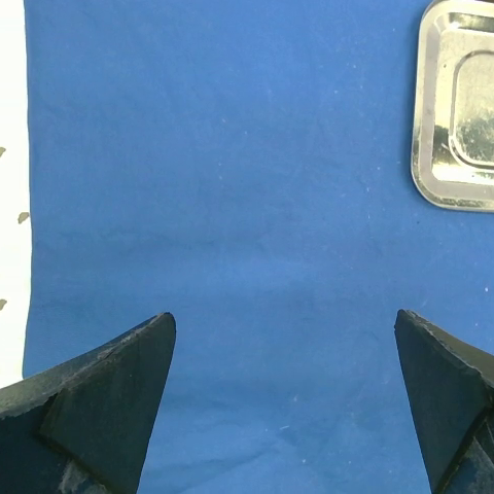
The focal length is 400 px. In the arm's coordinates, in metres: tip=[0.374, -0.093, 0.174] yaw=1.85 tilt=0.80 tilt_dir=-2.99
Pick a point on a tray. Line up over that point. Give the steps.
Tray: pixel (492, 57)
Where the gripper would land: (268, 273)
Gap right in the image ≈ 0.179 m
Gap up in the image ≈ 0.172 m
Image right, in the arm's axes = (cos(yaw), sin(yaw)) = (cos(1.85), sin(1.85)) = (-0.276, 0.961)
Image up, in the arm's axes = (-sin(yaw), cos(yaw)) = (-0.961, -0.276)
Move = gap right × image right + gap up × image up = 0.179 × (-0.276, 0.961) + 0.172 × (-0.961, -0.276) = (-0.215, 0.125) m
Target = tip + move = (0.374, -0.093) + (-0.215, 0.125) = (0.159, 0.032) m
Length of the move = √((-0.215)² + 0.125²) = 0.249 m
Lined up to begin with (within 0.02 m)? 0.249 ≥ 0.02, so no
